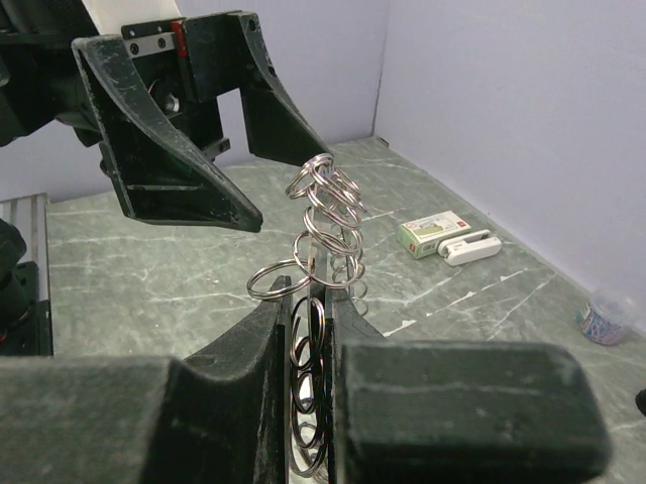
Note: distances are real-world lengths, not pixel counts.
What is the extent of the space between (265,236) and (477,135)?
43.6 cm

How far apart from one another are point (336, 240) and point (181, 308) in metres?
0.465

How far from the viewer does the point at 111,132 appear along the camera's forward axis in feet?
0.681

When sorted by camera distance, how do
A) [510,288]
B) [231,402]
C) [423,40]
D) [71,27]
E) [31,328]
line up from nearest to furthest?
[231,402], [71,27], [31,328], [510,288], [423,40]

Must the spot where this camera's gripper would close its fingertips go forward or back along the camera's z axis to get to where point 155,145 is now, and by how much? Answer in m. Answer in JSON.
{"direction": "forward", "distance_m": 0.068}

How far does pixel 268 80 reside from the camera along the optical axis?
0.278 metres

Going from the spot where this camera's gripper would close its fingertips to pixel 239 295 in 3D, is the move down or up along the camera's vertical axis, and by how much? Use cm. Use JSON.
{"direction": "down", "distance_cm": 6.4}

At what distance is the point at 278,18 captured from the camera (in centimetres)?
73.4

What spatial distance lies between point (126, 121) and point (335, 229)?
0.142m

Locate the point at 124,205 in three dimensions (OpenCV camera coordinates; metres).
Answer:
(-0.121, -0.020, 0.232)

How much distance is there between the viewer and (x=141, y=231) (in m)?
0.657

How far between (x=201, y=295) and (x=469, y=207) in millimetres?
524

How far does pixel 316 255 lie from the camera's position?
13.1cm

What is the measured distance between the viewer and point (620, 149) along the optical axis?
0.540 meters

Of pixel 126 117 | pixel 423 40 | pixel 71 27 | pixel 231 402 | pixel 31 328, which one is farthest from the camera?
pixel 423 40

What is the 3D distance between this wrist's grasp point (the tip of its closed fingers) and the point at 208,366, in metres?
0.090

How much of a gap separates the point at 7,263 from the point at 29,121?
0.238 meters

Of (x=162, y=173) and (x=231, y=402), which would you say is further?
(x=162, y=173)

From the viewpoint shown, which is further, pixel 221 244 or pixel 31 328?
pixel 221 244

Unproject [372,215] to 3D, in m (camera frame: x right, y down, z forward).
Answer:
(0.078, -0.044, 0.734)

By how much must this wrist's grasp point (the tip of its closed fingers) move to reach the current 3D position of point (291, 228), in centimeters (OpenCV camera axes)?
(-6.5, -3.6, 54.0)

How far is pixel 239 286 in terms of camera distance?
0.577 meters

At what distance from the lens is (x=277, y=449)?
85 mm

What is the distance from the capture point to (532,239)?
69.7 cm

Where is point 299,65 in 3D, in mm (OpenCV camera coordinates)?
(-64, -358, 811)

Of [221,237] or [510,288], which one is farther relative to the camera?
[221,237]

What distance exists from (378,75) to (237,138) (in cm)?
36.3
